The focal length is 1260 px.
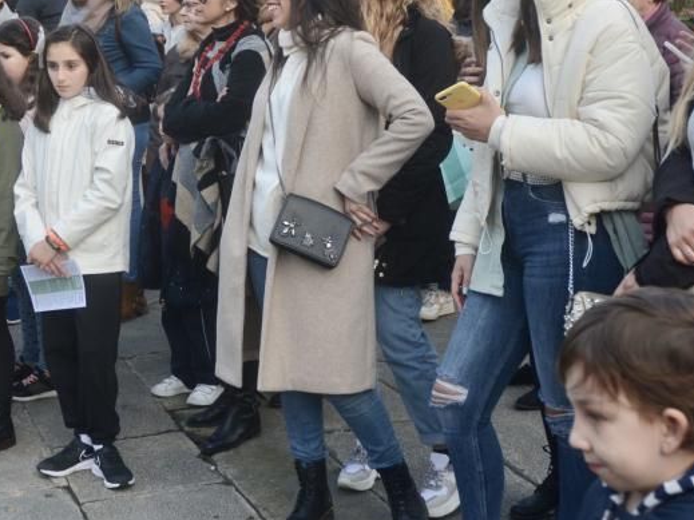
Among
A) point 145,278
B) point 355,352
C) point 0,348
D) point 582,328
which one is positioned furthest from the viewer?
point 145,278

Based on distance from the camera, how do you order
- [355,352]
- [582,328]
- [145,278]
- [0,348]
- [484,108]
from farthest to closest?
1. [145,278]
2. [0,348]
3. [355,352]
4. [484,108]
5. [582,328]

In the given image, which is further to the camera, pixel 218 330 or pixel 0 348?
pixel 0 348

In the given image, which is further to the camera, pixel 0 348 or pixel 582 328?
pixel 0 348

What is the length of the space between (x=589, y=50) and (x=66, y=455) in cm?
253

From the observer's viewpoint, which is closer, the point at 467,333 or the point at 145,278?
the point at 467,333

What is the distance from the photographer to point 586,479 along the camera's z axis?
3.24 meters

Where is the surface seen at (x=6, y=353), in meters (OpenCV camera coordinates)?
(-1.32, 0.36, 4.83)

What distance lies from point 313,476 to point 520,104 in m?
1.37

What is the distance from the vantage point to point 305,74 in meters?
3.77

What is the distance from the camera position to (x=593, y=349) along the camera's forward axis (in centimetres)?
206

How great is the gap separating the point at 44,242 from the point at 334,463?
135cm

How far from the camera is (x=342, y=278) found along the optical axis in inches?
146

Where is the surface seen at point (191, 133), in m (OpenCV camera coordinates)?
(-0.56, -0.46, 4.53)

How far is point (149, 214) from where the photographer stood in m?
5.75

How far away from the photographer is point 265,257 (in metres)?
3.88

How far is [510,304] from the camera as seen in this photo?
11.1 feet

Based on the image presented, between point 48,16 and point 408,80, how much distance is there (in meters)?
4.53

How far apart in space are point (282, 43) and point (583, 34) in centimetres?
107

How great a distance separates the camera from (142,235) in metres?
5.76

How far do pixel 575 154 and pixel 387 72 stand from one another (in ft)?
2.72

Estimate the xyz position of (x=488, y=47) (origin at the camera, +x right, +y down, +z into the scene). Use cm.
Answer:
(42, -63, 372)

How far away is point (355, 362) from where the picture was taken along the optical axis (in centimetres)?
372
